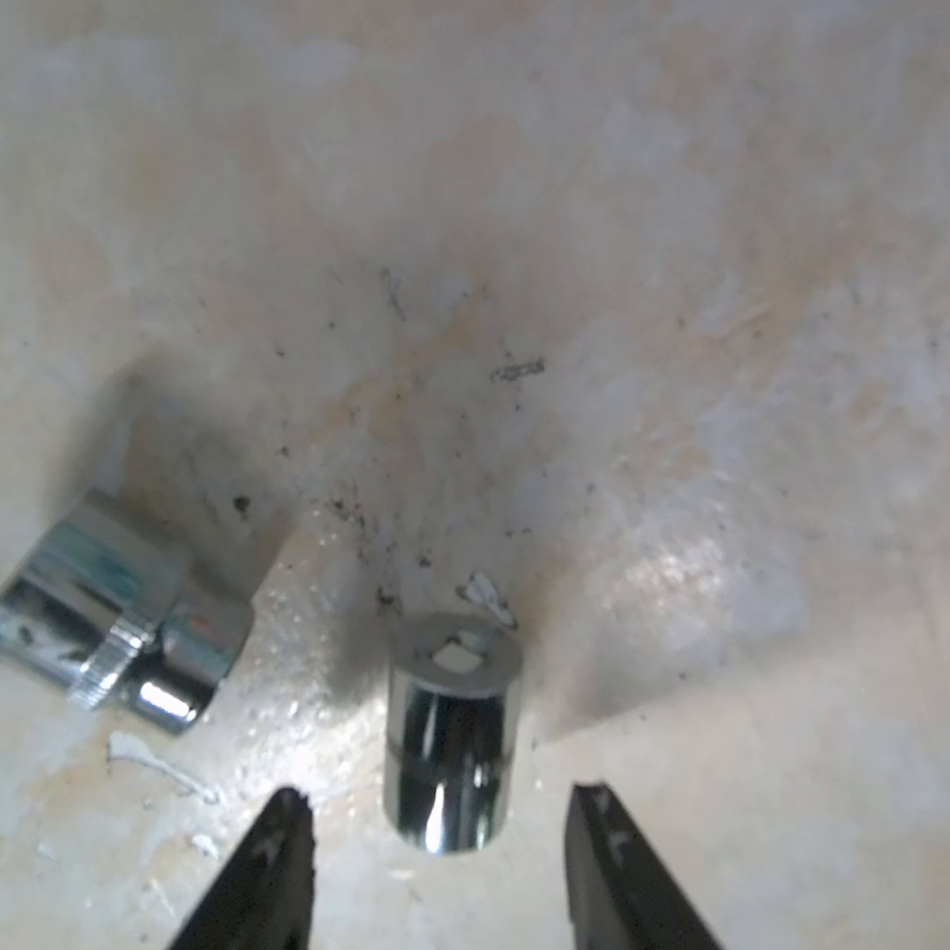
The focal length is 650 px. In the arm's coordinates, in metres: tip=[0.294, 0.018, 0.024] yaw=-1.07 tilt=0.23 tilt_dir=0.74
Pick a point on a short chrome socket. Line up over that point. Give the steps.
Short chrome socket: pixel (453, 729)
Going straight down, the gripper lands at: (421, 825)
Error right in the image ≈ 0.005 m
Error up in the image ≈ 0.017 m
Image right, in the arm's axes = (cos(yaw), sin(yaw)) = (cos(-1.07), sin(-1.07)) = (0.480, -0.877)
Image up, in the arm's axes = (-sin(yaw), cos(yaw)) = (0.877, 0.480)
Move = error right · image right + error up · image up = 0.005 · (0.480, -0.877) + 0.017 · (0.877, 0.480) = (0.017, 0.004) m
Goal = tip + move = (0.294, 0.018) + (0.017, 0.004) = (0.311, 0.022) m
Length of the move = √(0.017² + 0.004²) = 0.017 m
Already lined up (within 0.02 m)? 0.017 < 0.02, so yes
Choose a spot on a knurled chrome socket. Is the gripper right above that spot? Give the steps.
Knurled chrome socket: pixel (121, 622)
Going straight down, the gripper lands at: (421, 825)
Error right in the image ≈ -0.040 m
Error up in the image ≈ 0.032 m
Image right, in the arm's axes = (cos(yaw), sin(yaw)) = (cos(-1.07), sin(-1.07)) = (0.480, -0.877)
Image up, in the arm's axes = (-sin(yaw), cos(yaw)) = (0.877, 0.480)
Move = error right · image right + error up · image up = -0.040 · (0.480, -0.877) + 0.032 · (0.877, 0.480) = (0.009, 0.050) m
Goal = tip + move = (0.294, 0.018) + (0.009, 0.050) = (0.303, 0.068) m
Length of the move = √(0.009² + 0.050²) = 0.051 m
Lined up (within 0.02 m)? 0.051 ≥ 0.02, so no
